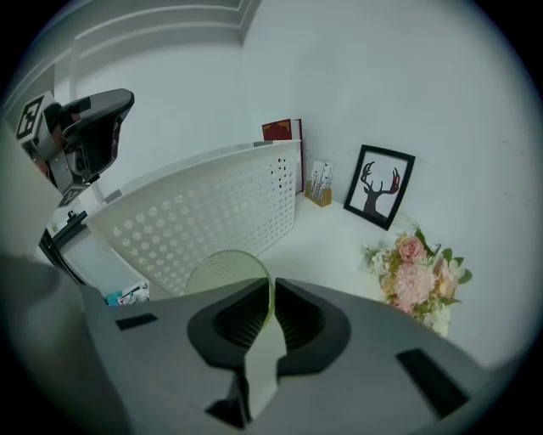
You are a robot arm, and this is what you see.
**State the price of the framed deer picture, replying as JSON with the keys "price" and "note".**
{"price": null, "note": "The price can't be told from the photo."}

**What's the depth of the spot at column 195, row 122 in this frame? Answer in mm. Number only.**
499

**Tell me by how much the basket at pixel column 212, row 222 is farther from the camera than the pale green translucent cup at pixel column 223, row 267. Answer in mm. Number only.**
41

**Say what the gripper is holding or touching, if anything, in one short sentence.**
The gripper appears to be holding a pale green, translucent cup-like object between its fingers.

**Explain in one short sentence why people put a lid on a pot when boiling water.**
A lid traps heat and steam, so the water boils faster.

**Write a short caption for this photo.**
Robot gripper beside a white tabletop display

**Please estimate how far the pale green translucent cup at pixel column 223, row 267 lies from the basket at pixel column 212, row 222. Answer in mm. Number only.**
67

